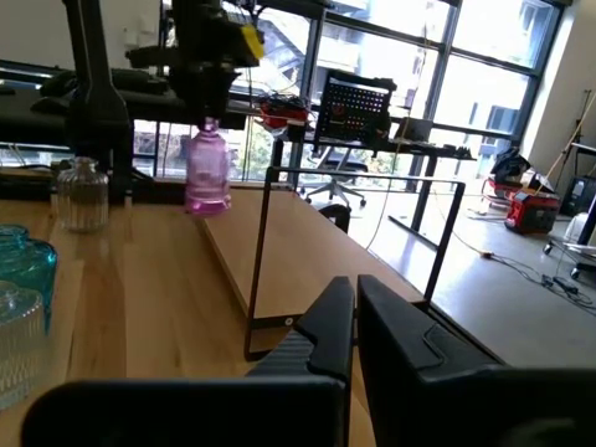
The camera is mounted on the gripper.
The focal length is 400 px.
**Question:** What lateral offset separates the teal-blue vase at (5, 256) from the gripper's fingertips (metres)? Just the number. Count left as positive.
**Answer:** 0.25

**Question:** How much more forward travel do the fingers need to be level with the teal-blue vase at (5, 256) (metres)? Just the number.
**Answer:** 0.18

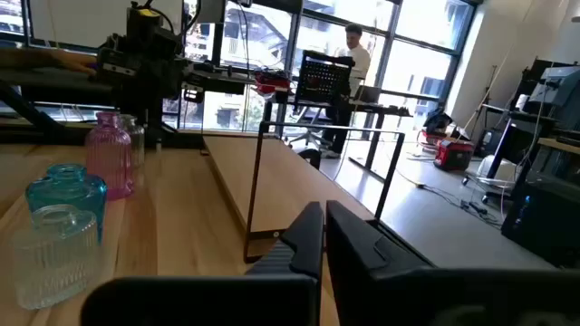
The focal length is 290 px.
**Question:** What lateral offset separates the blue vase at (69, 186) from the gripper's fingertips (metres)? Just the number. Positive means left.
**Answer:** 0.25

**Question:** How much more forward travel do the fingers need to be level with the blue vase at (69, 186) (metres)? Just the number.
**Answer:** 0.18

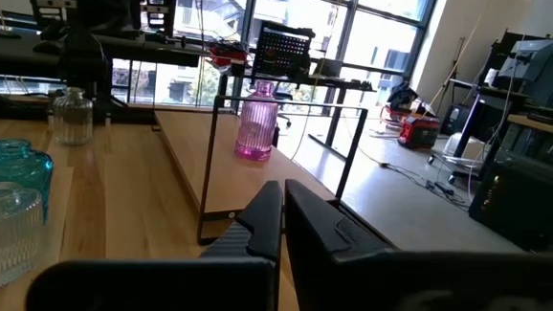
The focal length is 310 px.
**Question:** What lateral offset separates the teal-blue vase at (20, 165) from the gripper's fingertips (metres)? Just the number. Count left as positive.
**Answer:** 0.24

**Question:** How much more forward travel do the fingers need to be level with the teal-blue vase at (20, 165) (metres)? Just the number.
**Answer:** 0.18

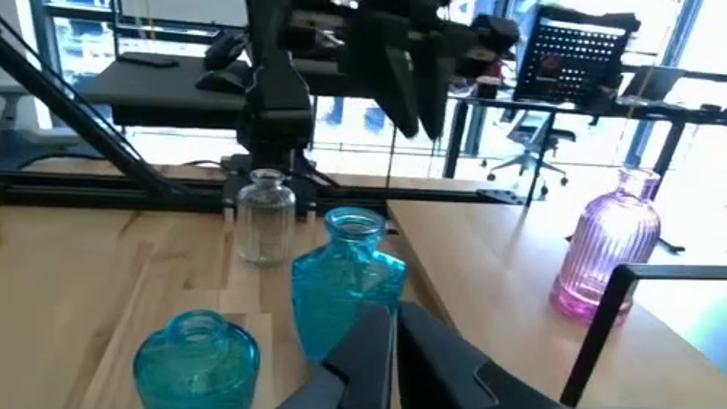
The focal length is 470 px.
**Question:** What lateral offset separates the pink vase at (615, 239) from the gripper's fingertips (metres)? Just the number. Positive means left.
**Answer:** -0.20

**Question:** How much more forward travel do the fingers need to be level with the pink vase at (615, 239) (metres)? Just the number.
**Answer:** 0.26

